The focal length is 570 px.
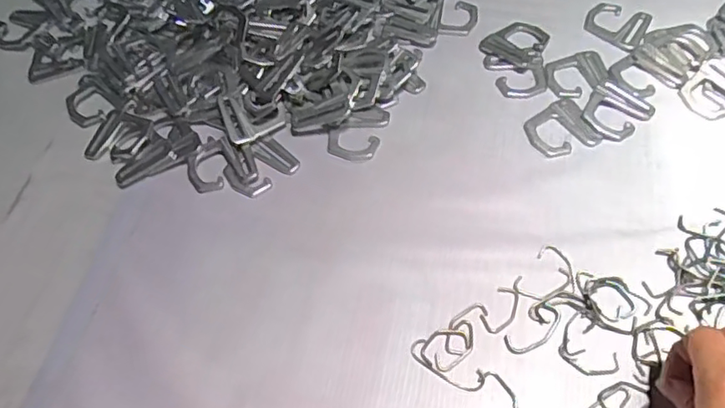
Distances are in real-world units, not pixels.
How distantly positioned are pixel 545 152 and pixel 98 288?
343 millimetres

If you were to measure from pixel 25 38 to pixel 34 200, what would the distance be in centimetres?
19.4

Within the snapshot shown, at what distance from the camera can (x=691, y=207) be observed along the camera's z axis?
408mm

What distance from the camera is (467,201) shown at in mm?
416

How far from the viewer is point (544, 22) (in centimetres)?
51.3

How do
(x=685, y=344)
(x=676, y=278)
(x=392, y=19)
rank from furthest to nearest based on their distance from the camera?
(x=392, y=19) > (x=676, y=278) > (x=685, y=344)

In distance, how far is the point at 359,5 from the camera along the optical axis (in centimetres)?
51.9

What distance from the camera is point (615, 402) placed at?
343 mm

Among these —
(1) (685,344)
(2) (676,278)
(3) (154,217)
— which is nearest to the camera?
(1) (685,344)

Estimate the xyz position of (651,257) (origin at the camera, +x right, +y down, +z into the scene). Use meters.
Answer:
(0.196, 0.036, 0.389)

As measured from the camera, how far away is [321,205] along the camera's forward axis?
42.5 cm

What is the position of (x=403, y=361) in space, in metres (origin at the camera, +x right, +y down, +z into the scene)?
(0.026, 0.099, 0.360)

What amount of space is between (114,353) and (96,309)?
3.8 cm

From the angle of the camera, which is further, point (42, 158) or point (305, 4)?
point (305, 4)

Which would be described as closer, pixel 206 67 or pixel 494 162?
pixel 494 162

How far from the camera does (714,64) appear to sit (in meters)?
0.473

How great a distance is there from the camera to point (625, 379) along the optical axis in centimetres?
34.9

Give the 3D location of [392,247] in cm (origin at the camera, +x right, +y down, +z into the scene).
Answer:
(2.1, 3.0, 40.3)

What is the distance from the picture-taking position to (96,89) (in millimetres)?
499

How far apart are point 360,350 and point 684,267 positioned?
224 millimetres

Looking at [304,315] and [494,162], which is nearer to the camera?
[304,315]

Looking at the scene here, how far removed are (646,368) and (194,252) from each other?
0.306 m

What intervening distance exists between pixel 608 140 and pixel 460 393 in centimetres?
22.8
